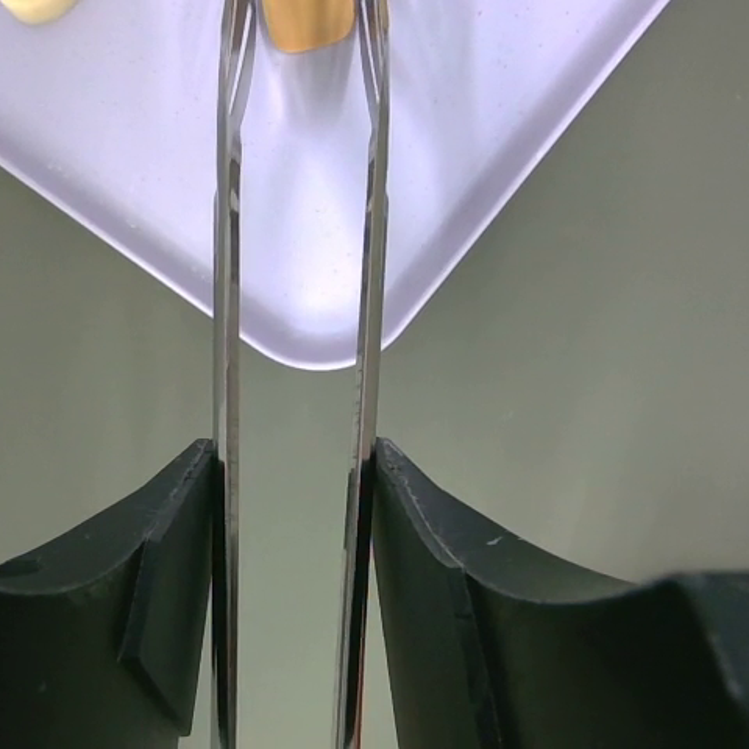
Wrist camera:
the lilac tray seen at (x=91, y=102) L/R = Left.
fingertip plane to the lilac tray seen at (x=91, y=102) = 12.1 cm.
